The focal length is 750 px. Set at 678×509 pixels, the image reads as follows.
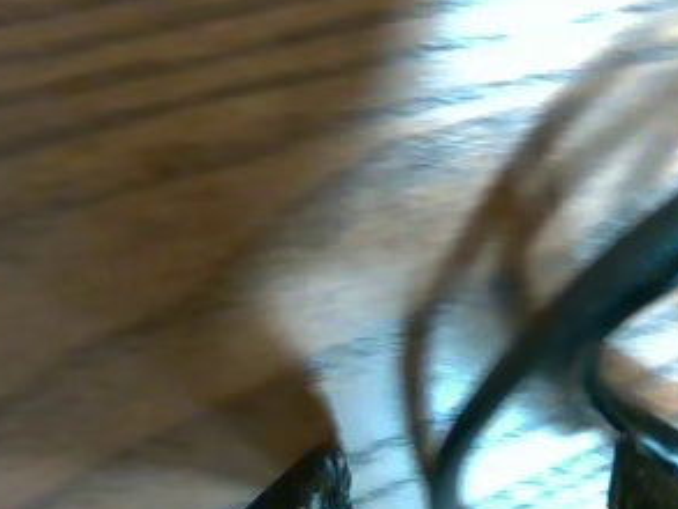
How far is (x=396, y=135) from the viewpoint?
8.0 cm

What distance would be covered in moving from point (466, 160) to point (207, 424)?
4.5 centimetres

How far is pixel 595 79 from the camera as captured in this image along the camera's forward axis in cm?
7.8

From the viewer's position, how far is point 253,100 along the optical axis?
0.257 ft

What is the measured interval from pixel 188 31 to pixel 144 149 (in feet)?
0.043

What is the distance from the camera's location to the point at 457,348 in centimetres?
9.3

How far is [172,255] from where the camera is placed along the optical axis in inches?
3.40

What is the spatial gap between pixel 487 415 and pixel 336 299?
0.088 feet

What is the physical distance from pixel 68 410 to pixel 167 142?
0.117 feet

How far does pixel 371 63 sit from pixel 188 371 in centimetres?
4.2

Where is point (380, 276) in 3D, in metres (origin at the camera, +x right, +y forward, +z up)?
(0.005, 0.088, -0.003)

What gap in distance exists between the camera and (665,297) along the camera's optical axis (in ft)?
0.298

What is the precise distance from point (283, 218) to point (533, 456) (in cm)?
4.9

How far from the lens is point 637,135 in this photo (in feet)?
0.265

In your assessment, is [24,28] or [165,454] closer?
[24,28]

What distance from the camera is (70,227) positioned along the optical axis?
0.085 metres

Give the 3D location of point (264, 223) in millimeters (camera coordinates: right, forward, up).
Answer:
(-8, 85, 3)

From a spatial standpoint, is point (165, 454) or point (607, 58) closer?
point (607, 58)

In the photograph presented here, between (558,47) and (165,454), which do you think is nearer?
(558,47)

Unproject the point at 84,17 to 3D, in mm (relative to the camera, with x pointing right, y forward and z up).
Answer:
(-23, 75, 22)

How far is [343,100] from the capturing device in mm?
79
